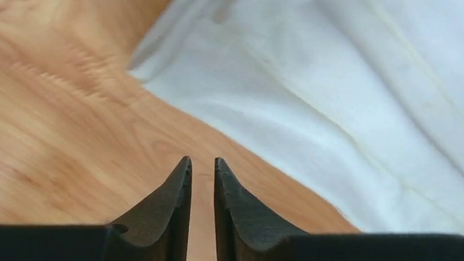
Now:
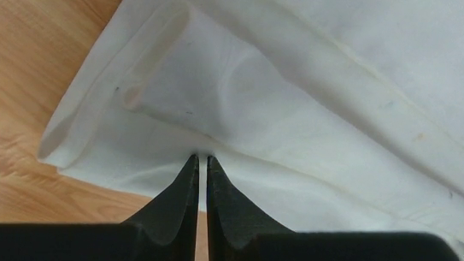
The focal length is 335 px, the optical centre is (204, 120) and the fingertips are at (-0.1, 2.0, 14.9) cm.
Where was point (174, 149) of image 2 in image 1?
[238, 75]
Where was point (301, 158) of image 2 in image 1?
[332, 102]
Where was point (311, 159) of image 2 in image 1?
[340, 104]
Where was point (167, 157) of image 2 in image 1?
[230, 83]
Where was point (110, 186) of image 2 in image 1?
[178, 105]
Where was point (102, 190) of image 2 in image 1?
[164, 117]
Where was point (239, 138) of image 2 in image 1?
[291, 68]
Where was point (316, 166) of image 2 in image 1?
[343, 113]
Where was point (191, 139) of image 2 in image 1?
[252, 67]
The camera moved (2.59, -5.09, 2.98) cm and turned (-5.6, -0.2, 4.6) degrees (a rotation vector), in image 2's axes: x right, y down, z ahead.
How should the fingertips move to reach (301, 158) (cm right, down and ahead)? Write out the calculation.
In image 1: (332, 102)
Lens distortion: small
With the camera's turn undone = (332, 102) rotated by (5.6, 0.2, -4.6) degrees = (332, 58)
Disparity in y = 58 - 158 = -100 px
Pixels from centre = 58 - 120 = -62 px
Depth = (focal length · move down - pixels from centre · move ahead) / disparity = (335 · (-5.09) - (-62) · 2.98) / (-100) = (-1705.15 - (-184.76)) / (-100) = -1520.39 / (-100) = 15.2 cm
Right of the camera = (x - centre x) · depth / focal length = (301 - 204) · 15.2 / 335 = 4.4 cm
Down from the camera = (y - centre y) · depth / focal length = (158 - 120) · 15.2 / 335 = 1.7 cm
From the fingertips = (right, down, depth) - fingertips = (4.4, 1.7, 15.2) - (-0.1, 2.0, 14.9) = (4.5, -0.3, 0.3) cm
Would closing now pinch that exact spot? maybe
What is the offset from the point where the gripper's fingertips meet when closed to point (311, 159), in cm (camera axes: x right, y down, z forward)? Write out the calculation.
In image 1: (340, 104)
Lens distortion: small
With the camera's turn undone = (340, 104) rotated by (5.6, 0.2, -4.6) degrees = (340, 60)
Disparity in y = 60 - 159 = -99 px
Pixels from centre = 60 - 120 = -60 px
Depth = (focal length · move down - pixels from centre · move ahead) / disparity = (335 · (-5.09) - (-60) · 2.98) / (-99) = (-1705.15 - (-178.8)) / (-99) = -1526.35 / (-99) = 15.4 cm
Right of the camera = (x - centre x) · depth / focal length = (311 - 204) · 15.4 / 335 = 4.9 cm
Down from the camera = (y - centre y) · depth / focal length = (159 - 120) · 15.4 / 335 = 1.8 cm
From the fingertips = (right, down, depth) - fingertips = (4.9, 1.8, 15.4) - (-0.1, 2.0, 14.9) = (5.0, -0.2, 0.5) cm
Would closing now pinch that exact spot? no
